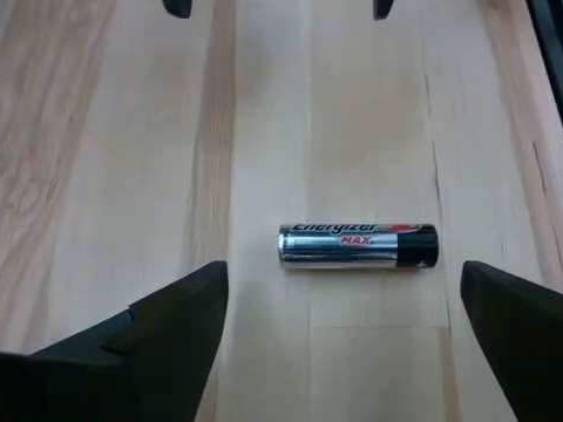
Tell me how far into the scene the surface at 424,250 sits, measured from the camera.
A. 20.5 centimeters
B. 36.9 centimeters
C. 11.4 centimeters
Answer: C
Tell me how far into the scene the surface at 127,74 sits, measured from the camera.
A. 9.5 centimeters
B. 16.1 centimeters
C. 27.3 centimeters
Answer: B
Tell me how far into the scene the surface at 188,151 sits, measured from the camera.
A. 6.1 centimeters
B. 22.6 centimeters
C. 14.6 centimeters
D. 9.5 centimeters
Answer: C
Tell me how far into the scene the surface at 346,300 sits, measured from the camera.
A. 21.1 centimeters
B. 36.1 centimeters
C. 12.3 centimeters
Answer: C
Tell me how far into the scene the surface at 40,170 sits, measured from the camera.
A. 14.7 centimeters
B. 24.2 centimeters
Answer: A
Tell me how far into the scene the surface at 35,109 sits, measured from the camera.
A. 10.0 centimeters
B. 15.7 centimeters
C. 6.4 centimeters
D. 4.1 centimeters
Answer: B
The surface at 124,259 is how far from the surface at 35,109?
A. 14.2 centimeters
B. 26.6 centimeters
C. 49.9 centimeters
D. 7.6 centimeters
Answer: D
